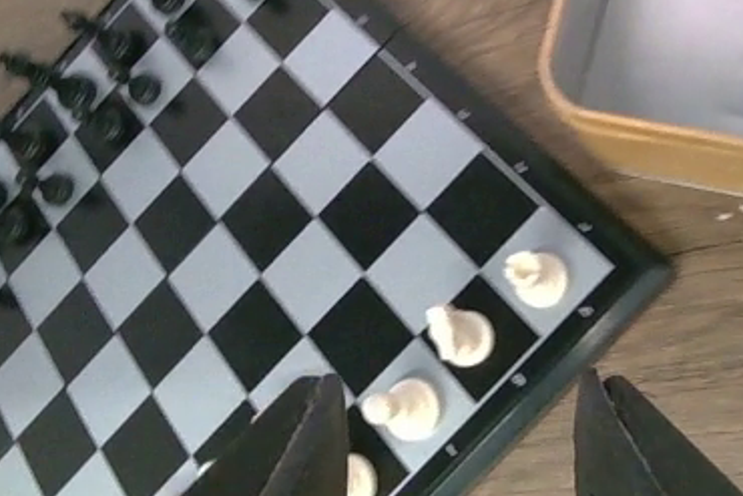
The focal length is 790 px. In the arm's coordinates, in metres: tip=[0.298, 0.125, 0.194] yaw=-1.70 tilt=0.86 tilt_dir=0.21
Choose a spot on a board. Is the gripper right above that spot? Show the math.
Board: pixel (314, 187)
Spot straight below the gripper: (658, 433)
Error right in the image ≈ -0.122 m
Error up in the image ≈ 0.091 m
Image right, in the arm's axes = (cos(yaw), sin(yaw)) = (cos(-1.70), sin(-1.70)) = (-0.129, -0.992)
Image up, in the arm's axes = (-sin(yaw), cos(yaw)) = (0.992, -0.129)
Move = error right × image right + error up × image up = -0.122 × (-0.129, -0.992) + 0.091 × (0.992, -0.129) = (0.106, 0.109) m
New position = tip + move = (0.298, 0.125) + (0.106, 0.109) = (0.404, 0.234) m
Distance to move = √(0.106² + 0.109²) = 0.152 m
Lined up (within 0.02 m)? 0.152 ≥ 0.02, so no
